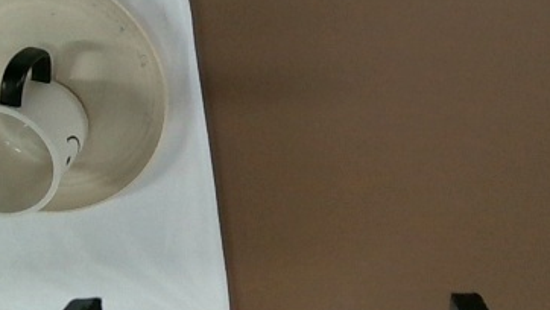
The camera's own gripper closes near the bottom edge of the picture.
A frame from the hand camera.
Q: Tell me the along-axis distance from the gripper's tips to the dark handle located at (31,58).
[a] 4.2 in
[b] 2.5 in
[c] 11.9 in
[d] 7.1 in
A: [c] 11.9 in
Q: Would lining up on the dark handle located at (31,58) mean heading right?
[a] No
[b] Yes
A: [a] No
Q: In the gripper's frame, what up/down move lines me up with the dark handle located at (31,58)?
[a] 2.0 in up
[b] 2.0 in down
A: [a] 2.0 in up
